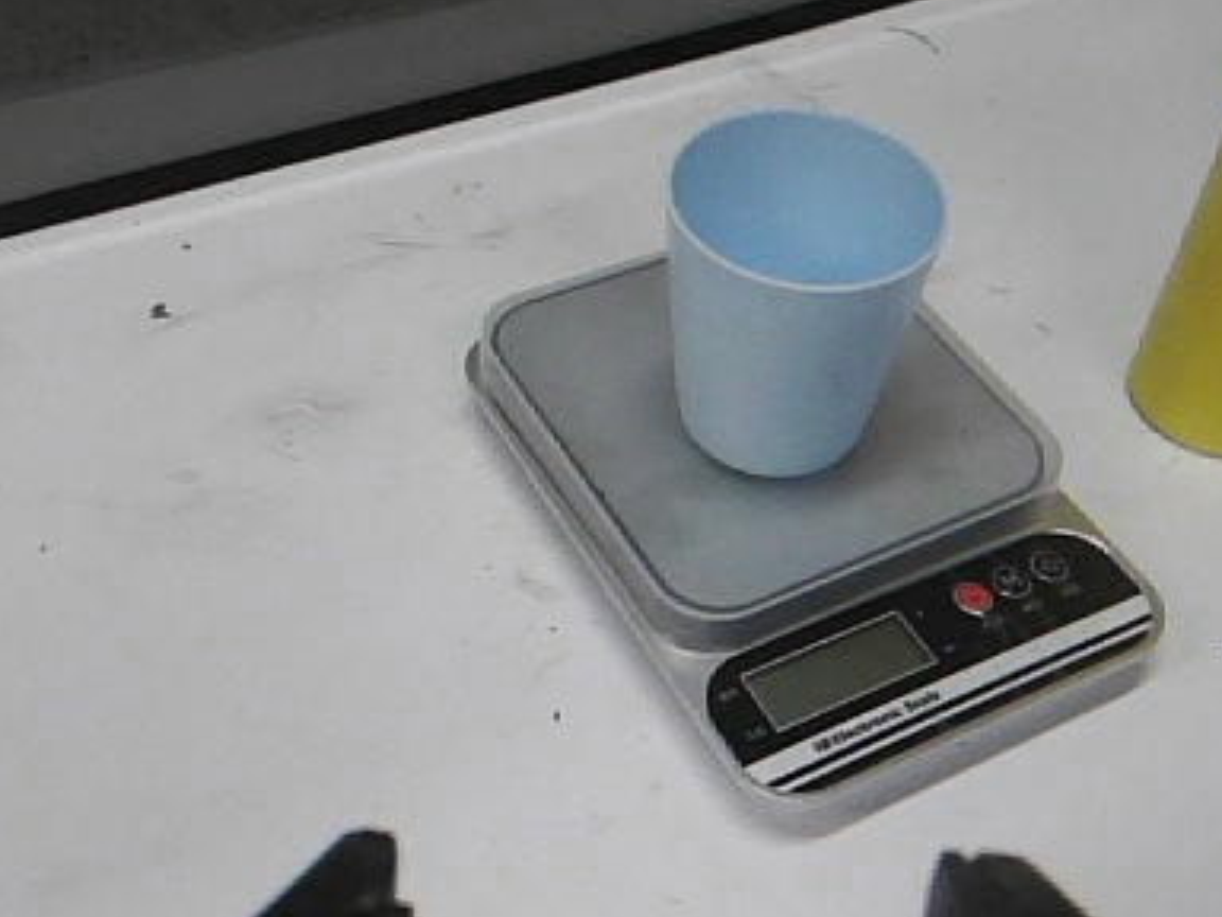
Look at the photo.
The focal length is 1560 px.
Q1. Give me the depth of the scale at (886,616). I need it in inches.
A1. Approx. 17.7 inches

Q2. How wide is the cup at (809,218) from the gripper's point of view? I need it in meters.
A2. Approx. 0.066 meters

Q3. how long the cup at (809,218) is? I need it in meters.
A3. Approx. 0.100 meters

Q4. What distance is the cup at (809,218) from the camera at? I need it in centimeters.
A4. Approx. 45.1 centimeters

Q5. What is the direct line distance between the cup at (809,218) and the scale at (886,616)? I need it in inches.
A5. Approx. 4.6 inches

